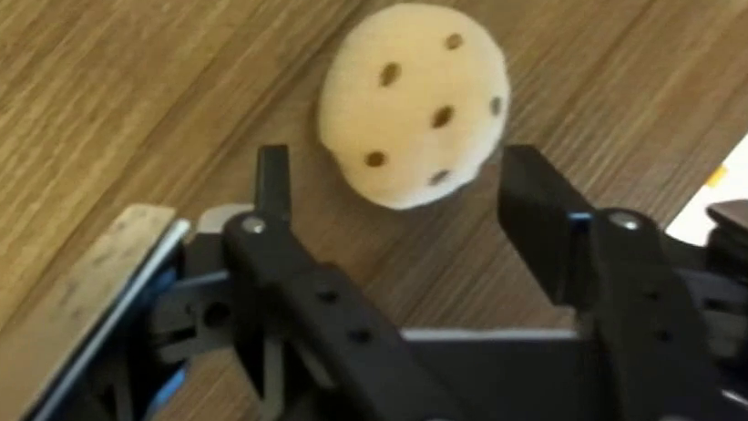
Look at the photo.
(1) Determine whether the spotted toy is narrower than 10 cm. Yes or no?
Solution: yes
